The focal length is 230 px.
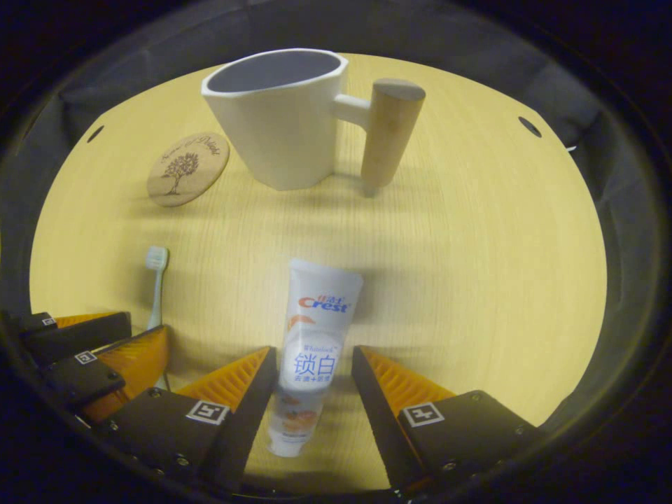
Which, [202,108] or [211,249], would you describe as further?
[202,108]

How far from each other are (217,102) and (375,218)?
4.87 inches

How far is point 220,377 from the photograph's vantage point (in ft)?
0.279

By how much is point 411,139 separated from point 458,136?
0.215 ft

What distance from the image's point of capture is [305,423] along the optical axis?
10.0 centimetres

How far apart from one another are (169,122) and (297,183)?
0.771ft

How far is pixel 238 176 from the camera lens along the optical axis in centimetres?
15.2

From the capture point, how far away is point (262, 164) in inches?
4.60

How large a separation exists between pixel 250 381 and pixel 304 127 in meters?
0.141

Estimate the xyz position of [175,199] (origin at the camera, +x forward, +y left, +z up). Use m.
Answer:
(0.145, 0.132, 0.050)

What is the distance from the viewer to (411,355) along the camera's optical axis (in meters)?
0.129

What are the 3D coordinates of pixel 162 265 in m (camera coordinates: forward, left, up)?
(0.131, 0.130, -0.011)

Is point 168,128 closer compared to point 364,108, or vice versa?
point 364,108

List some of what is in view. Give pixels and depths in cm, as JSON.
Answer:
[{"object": "wooden peg handle", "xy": [390, 136], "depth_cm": 8.4}, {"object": "white printed toothpaste tube", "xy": [310, 351], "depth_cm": 10.7}]

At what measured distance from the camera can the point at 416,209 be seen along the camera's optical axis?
15.3 centimetres

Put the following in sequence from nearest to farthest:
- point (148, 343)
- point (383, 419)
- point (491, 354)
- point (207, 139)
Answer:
point (383, 419), point (148, 343), point (491, 354), point (207, 139)

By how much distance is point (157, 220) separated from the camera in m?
0.143

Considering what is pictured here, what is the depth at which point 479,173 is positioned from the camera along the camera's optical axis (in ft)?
0.548
